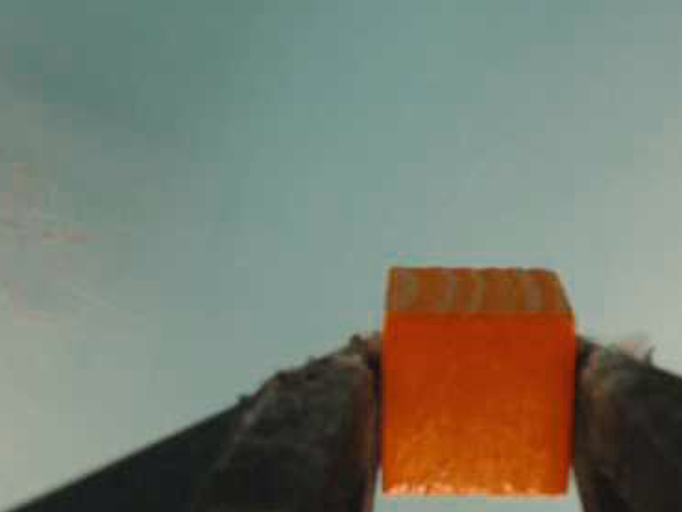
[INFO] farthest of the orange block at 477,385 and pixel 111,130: Pixel 111,130
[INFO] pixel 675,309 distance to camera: 32.5 cm
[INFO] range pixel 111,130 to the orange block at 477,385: 21.8 cm
